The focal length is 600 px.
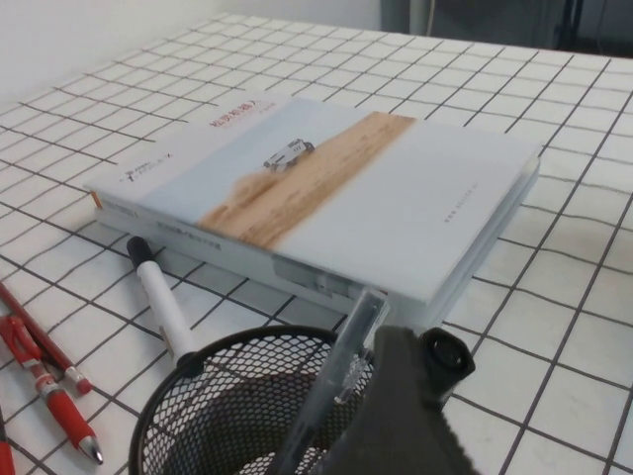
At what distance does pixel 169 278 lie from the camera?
418 mm

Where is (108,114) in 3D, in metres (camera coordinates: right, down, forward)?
(-0.223, -0.145, 0.666)

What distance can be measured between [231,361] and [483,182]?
257 mm

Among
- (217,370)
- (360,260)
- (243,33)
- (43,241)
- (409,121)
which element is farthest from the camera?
(243,33)

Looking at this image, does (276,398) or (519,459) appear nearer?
(276,398)

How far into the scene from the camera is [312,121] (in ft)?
1.73

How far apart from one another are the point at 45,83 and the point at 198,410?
0.65m

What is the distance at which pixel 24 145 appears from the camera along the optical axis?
617 millimetres

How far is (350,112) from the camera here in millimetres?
535

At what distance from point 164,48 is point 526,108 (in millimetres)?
503

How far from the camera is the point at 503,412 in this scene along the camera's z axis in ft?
1.00

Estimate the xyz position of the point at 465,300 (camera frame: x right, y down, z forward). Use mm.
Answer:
(96, 34, 373)

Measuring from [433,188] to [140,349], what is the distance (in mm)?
222

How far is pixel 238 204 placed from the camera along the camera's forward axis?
1.389ft

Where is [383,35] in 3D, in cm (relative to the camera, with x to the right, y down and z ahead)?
(9.7, -28.1, 80.5)

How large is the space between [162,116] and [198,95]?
62 millimetres

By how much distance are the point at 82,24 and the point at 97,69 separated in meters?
0.06

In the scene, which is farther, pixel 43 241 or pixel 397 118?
pixel 397 118

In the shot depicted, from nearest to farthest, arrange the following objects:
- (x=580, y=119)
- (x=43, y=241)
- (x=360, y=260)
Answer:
1. (x=360, y=260)
2. (x=43, y=241)
3. (x=580, y=119)

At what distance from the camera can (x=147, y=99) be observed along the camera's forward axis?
0.69 metres

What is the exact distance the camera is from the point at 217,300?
39.3cm

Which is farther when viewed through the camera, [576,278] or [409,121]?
[409,121]

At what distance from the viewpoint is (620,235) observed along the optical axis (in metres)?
0.41
